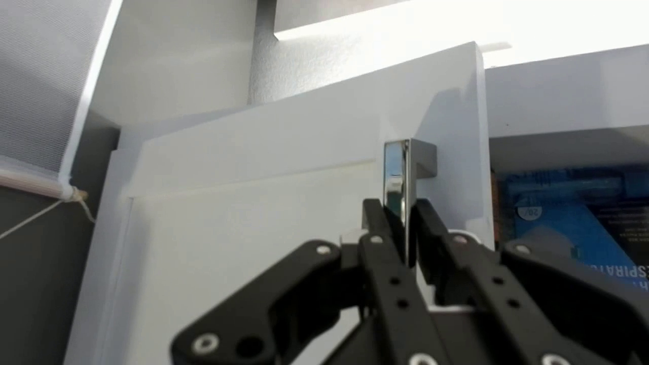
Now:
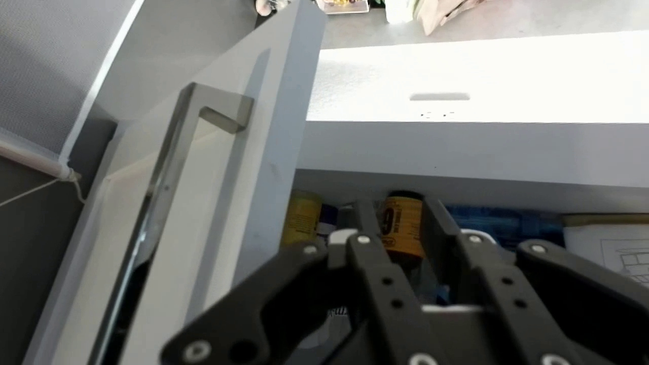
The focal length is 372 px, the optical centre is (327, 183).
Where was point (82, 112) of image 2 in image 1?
[77, 122]
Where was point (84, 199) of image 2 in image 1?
[94, 218]
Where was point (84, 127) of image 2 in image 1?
[82, 138]
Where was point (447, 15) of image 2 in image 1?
out of view
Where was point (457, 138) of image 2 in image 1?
[531, 83]
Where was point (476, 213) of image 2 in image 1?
[558, 177]
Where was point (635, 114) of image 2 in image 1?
out of view
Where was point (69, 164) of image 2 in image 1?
[71, 182]
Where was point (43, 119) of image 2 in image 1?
[32, 135]
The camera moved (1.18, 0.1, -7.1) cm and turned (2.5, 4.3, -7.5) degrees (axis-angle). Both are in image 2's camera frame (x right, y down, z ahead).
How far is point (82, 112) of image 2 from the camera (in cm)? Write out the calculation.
Match in image 1: (77, 122)
Lens distortion: small
Corrected for the turn = (77, 122) rotated by (-2.5, -4.3, 7.5) degrees = (46, 100)
Shift in x = 46 − 82 = -36 px
Pixels from centre = 46 − 327 = -281 px
Depth = (focal length × move right − pixels from centre × move ahead) ÷ shift = (372 × 1.18 − (-281) × (-7.1)) ÷ (-36) = (438.96 − 1995.1) ÷ (-36) = -1556.14 ÷ (-36) = 43.2 cm
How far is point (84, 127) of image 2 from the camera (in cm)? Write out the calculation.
Match in image 1: (82, 138)
Lens distortion: small
Corrected for the turn = (82, 138) rotated by (-2.5, -4.3, 7.5) degrees = (49, 117)
Shift in x = 49 − 84 = -35 px
Pixels from centre = 49 − 327 = -278 px
Depth = (focal length × move right − pixels from centre × move ahead) ÷ shift = (372 × 1.18 − (-278) × (-7.1)) ÷ (-35) = (438.96 − 1973.8) ÷ (-35) = -1534.84 ÷ (-35) = 43.9 cm
